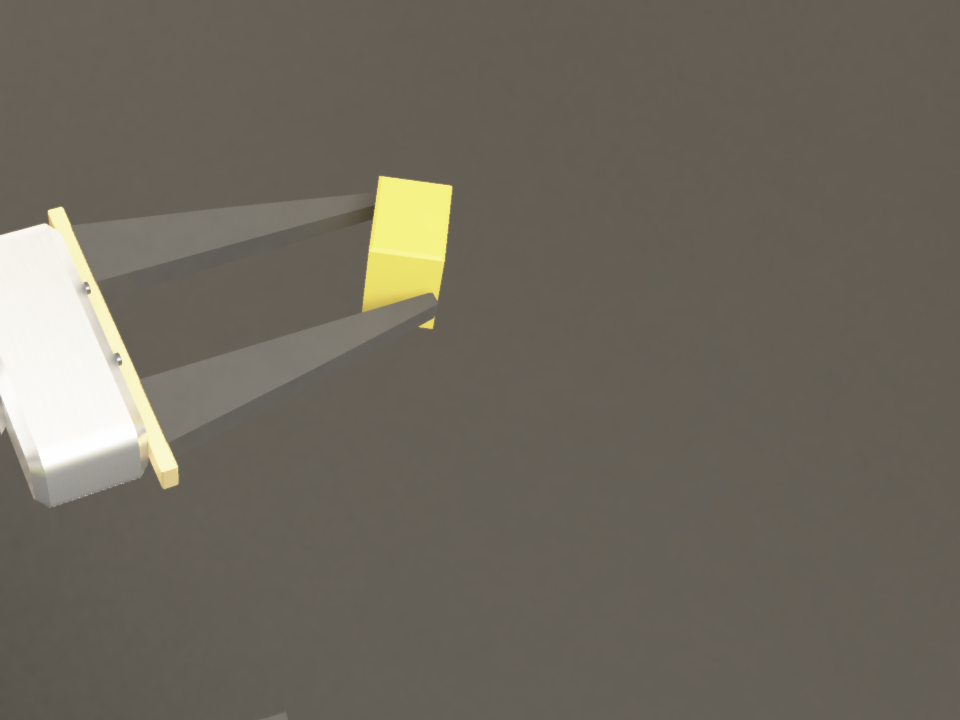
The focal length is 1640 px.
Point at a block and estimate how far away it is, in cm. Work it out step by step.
Pixel: (406, 242)
Edges: (401, 300), (416, 181)
Apparent size = sqrt((416 - 401)^2 + (300 - 181)^2) = 120 px
Physical size: about 4.6 cm
Depth = focal length * physical size / apparent size = 1640 * 4.6 / 120 = 62.9 cm
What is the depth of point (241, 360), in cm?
59.7
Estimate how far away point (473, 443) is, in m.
2.03
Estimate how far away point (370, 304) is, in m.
0.64
